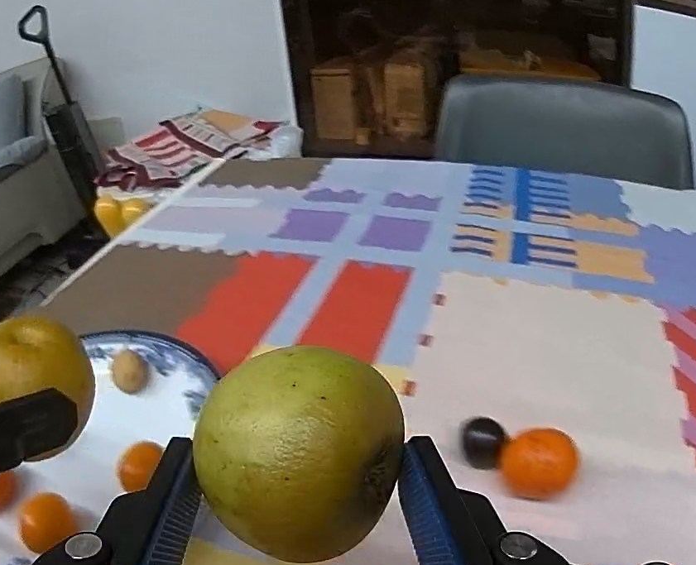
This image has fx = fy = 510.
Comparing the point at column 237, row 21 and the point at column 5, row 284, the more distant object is the point at column 5, row 284.
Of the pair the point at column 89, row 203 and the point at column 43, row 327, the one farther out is the point at column 89, row 203.
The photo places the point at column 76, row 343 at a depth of 0.16 m.
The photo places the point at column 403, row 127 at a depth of 1.36 m.
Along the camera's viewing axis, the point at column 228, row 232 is 0.52 m out.
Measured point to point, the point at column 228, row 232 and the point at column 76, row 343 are 0.37 m apart.
